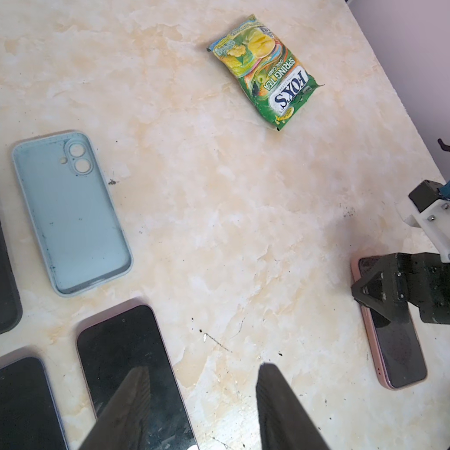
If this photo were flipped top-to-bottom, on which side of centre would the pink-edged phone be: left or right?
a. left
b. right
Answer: b
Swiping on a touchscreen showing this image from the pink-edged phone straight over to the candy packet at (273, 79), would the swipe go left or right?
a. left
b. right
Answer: a
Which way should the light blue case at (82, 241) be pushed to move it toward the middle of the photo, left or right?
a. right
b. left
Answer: a
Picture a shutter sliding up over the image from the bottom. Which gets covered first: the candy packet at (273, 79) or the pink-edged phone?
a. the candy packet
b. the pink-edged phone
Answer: b
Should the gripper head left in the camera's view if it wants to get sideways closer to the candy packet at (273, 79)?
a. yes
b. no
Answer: b
